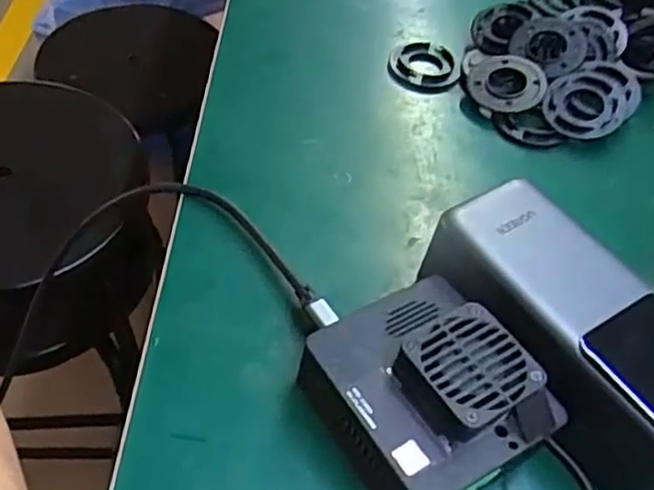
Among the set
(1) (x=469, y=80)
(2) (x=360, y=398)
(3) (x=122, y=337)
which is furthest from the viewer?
(3) (x=122, y=337)

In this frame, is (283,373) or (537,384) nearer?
(537,384)

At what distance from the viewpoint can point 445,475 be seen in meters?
0.247

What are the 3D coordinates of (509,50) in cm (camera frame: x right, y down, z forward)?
(11.2, -12.3, 44.2)

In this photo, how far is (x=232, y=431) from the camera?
277 millimetres

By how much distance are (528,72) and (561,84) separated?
0.020m

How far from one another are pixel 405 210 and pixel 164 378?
6.10 inches

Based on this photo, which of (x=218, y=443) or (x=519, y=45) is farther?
(x=519, y=45)

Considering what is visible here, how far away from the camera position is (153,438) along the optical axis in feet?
0.886

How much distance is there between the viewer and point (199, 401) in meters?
0.281

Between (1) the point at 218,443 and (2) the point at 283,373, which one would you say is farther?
(2) the point at 283,373

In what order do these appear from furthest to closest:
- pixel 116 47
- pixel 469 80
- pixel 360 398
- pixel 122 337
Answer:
pixel 116 47, pixel 122 337, pixel 469 80, pixel 360 398

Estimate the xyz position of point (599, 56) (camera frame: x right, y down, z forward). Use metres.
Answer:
(0.165, -0.116, 0.440)

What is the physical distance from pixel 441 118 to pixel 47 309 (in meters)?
0.548

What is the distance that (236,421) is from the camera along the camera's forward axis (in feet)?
0.920

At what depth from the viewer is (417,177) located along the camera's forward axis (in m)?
0.386

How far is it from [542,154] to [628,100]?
0.198 ft

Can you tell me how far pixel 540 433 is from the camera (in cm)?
26.4

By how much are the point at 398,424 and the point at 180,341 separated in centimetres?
10.3

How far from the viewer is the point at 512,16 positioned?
0.469 metres

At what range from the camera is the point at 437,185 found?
0.382 meters

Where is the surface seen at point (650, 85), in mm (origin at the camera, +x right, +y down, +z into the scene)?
(197, -99, 448)

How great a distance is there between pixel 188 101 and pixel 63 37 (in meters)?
0.284
